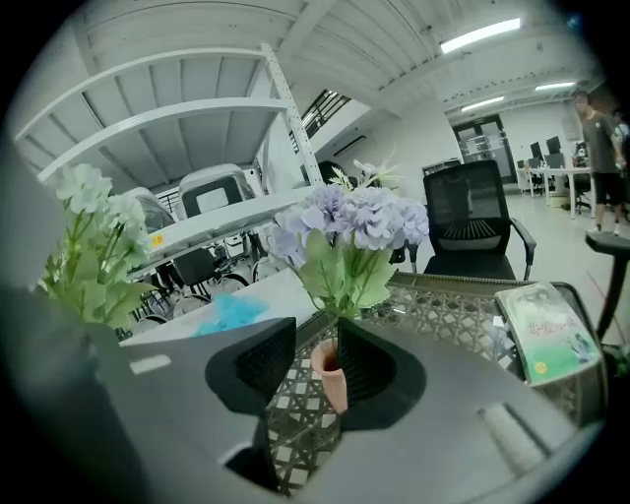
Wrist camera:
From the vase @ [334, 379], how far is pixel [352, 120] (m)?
3.971
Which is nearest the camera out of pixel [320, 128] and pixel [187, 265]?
pixel [187, 265]
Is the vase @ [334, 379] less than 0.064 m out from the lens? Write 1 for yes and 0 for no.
0
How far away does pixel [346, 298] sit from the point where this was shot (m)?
0.136
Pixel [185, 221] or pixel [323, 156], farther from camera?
pixel [323, 156]
